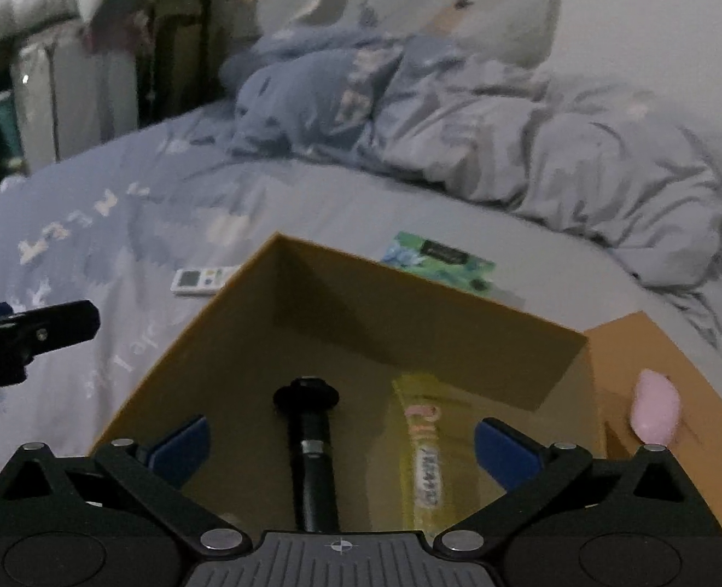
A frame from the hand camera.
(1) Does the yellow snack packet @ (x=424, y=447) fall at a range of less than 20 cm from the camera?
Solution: no
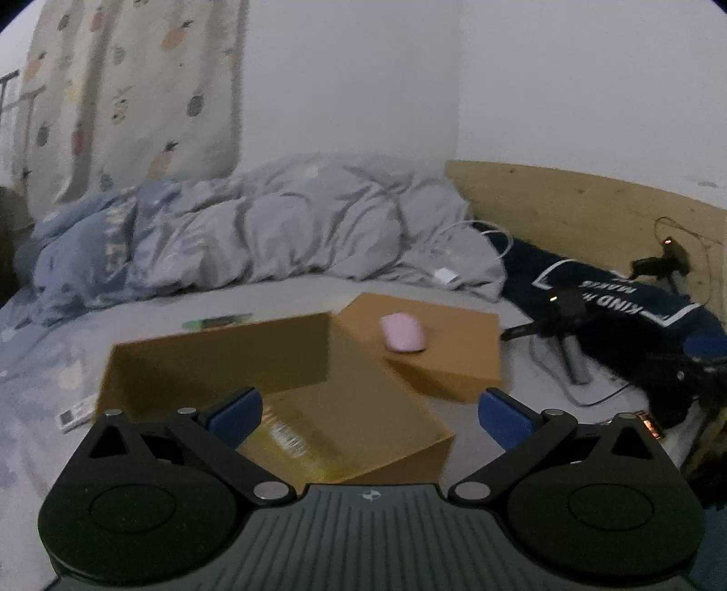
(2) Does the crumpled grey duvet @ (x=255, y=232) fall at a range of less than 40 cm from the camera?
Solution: no
